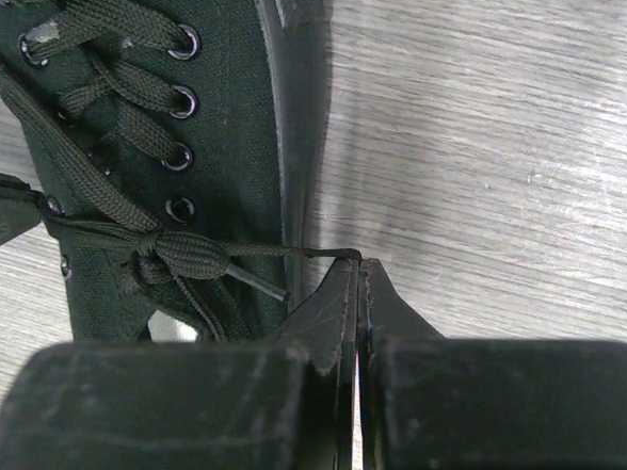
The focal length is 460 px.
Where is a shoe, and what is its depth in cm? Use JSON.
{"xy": [157, 67], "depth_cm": 12.3}
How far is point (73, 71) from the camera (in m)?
0.12
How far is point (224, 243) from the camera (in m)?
0.13
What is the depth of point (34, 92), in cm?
12.9
